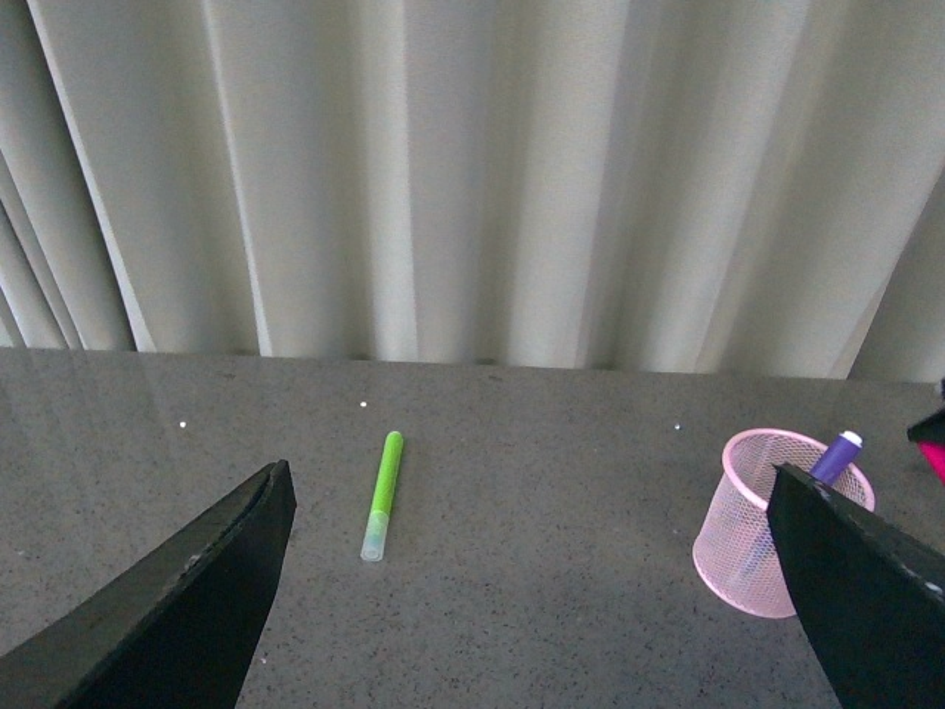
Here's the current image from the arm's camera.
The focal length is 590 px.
Input: What planar move lines the claw up with the green marker at (372,550), no forward motion (cm)?
Output: left by 8.1, then down by 26.1
Input: distance camera the green marker at (372,550)
I need it in cm. Leave out the unit.
Output: 42.6
